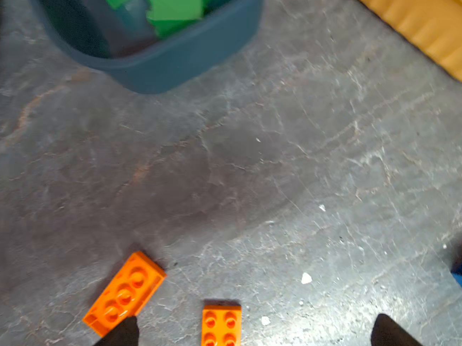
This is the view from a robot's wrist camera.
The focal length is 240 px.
Would rotating the camera to the right push the green lego located at (115, 0) further from the centre of view?
A: no B: yes
B
Printing this photo line by line beginning at the top, would the green lego located at (115, 0) start printing earlier than the orange brick located at (136, 282)?
A: yes B: no
A
